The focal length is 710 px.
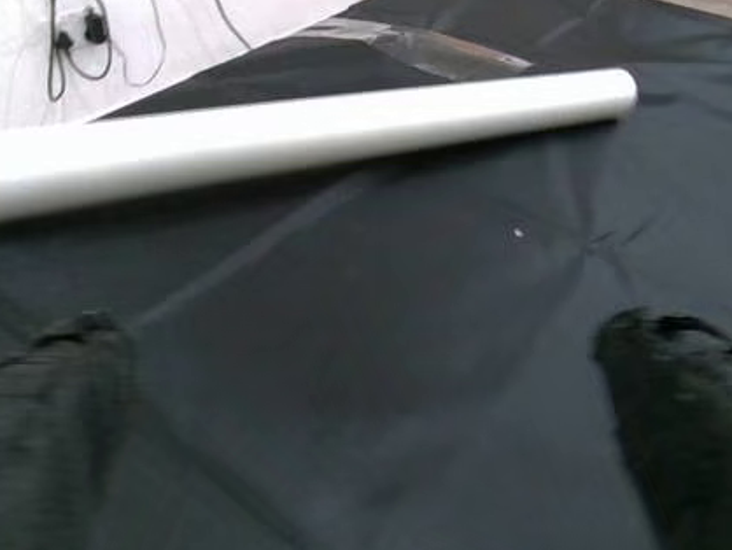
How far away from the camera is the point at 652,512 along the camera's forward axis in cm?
8.9

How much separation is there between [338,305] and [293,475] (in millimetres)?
84

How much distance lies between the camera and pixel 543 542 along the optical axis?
22.2 cm

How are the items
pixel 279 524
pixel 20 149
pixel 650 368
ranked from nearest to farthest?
1. pixel 650 368
2. pixel 279 524
3. pixel 20 149

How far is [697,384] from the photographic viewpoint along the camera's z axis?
0.268ft

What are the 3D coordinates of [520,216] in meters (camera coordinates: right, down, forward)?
(0.075, -0.028, 0.354)

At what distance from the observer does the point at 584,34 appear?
54.6 centimetres

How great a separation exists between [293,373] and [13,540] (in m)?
0.203

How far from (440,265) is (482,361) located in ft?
0.192

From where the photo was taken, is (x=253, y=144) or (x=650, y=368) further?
(x=253, y=144)

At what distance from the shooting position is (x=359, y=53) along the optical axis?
487mm

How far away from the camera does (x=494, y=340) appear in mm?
286

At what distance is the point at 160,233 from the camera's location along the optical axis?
0.322 m

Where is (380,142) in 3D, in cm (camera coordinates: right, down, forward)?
(0.7, -6.7, 36.2)

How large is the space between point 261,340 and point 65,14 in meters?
1.401

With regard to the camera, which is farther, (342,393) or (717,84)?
(717,84)

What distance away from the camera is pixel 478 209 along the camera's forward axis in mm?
356

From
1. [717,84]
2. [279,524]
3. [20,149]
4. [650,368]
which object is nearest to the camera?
[650,368]

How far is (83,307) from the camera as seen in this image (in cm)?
28.2

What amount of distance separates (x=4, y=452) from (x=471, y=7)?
22.58 inches

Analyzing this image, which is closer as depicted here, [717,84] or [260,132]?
[260,132]

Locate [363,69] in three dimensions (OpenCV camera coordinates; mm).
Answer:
(-2, -135, 467)

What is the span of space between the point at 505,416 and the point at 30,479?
0.690ft
